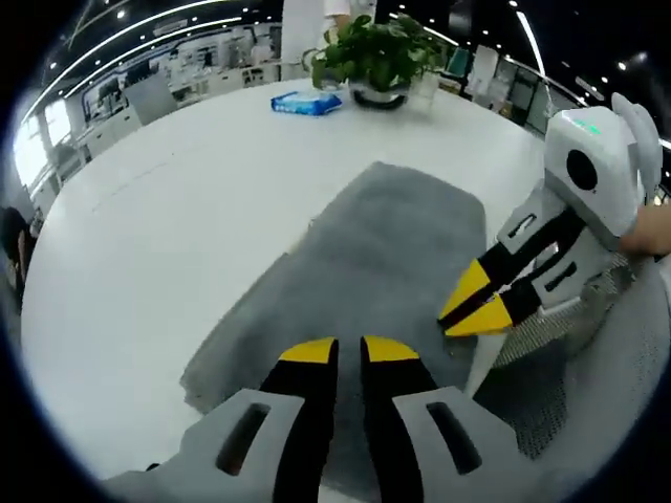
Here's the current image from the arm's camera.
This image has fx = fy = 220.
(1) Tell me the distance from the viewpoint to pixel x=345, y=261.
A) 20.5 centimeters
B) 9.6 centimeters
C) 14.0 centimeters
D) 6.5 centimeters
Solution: A
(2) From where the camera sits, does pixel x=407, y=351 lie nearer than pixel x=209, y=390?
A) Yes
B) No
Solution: A
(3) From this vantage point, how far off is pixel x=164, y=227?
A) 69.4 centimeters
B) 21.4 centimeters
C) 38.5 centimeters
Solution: B
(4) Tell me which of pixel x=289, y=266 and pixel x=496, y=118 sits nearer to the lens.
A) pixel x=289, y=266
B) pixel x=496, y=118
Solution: A
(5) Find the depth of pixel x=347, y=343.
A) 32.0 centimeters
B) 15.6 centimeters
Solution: B
